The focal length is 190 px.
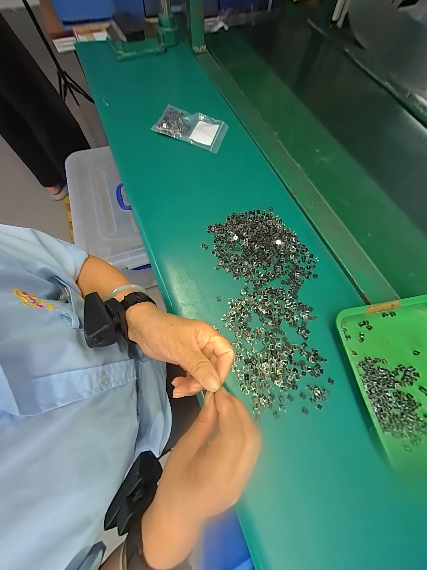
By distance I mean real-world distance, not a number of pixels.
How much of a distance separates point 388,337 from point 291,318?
147 mm

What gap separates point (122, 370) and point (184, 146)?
1.539 ft

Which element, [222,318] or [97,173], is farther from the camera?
[97,173]

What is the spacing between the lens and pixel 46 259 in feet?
0.753

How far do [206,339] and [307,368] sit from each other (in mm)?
161

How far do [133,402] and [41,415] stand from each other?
11.9 cm

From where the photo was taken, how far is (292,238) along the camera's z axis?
337mm

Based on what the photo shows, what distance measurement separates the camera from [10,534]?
0.128 m

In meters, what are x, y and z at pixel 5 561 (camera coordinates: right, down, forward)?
(-0.136, 0.181, 0.124)

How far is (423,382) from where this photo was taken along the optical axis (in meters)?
0.263

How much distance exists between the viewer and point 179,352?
7.89 inches

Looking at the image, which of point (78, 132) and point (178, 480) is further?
point (78, 132)

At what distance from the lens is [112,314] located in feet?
0.737

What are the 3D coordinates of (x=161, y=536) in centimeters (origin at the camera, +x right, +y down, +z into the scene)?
(-4.5, 21.6, 16.3)

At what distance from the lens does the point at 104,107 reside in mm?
486

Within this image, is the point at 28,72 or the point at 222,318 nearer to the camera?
the point at 222,318

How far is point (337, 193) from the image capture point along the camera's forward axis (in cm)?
40.2

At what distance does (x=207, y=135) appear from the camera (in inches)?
16.54

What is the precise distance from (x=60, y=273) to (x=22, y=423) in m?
0.160

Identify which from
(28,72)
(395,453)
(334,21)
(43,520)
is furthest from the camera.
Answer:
(28,72)

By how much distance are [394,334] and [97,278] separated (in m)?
0.455

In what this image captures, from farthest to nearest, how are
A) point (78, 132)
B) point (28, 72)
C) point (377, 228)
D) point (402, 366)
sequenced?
point (78, 132) > point (28, 72) > point (377, 228) > point (402, 366)

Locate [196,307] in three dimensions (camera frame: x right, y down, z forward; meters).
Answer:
(-0.026, 0.036, 0.295)
